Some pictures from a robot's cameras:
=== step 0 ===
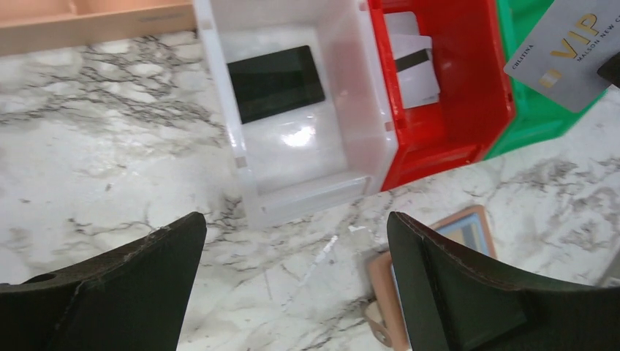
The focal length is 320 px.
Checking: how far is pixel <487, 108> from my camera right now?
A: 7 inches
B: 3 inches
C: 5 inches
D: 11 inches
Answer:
D
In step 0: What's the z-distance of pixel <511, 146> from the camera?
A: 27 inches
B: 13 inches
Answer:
B
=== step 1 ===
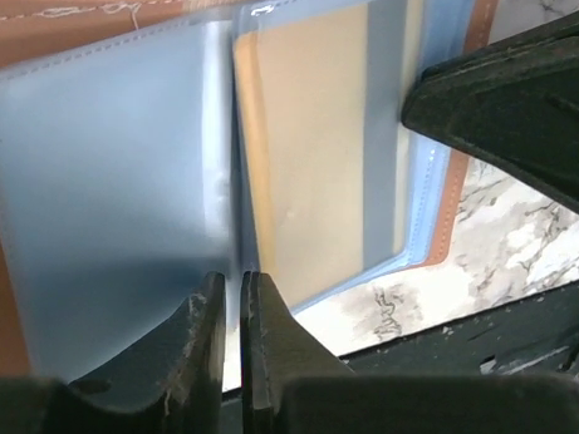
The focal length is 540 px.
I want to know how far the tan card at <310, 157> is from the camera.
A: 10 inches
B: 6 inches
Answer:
B
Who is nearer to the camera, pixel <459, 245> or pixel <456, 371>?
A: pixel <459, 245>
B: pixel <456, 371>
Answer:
A
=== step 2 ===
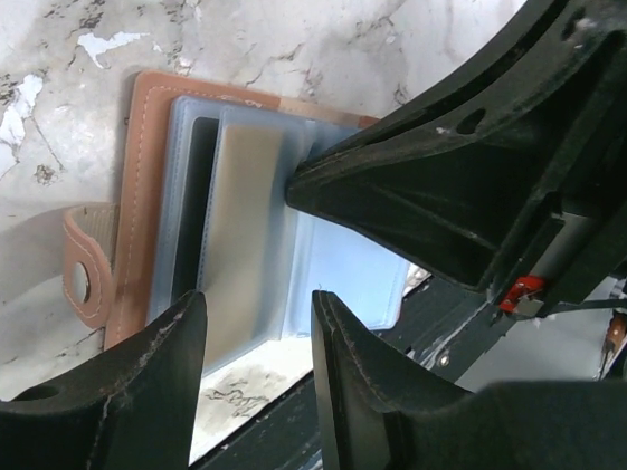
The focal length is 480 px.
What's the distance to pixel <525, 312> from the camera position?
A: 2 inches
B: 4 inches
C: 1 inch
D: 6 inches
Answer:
D
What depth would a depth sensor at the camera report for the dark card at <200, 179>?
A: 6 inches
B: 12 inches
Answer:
A
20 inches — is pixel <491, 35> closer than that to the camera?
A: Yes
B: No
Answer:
A
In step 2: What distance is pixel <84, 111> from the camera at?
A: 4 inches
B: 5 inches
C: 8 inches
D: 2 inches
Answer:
B
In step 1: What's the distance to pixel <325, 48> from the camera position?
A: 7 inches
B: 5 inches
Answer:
B
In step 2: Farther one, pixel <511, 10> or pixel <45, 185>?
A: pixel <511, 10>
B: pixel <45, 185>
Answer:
A
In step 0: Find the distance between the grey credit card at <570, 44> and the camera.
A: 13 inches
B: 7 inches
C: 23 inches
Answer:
B
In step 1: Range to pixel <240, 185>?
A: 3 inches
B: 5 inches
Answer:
B
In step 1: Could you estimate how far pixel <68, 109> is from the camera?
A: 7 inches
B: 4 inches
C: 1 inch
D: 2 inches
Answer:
B
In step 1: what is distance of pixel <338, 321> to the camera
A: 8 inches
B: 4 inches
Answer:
A
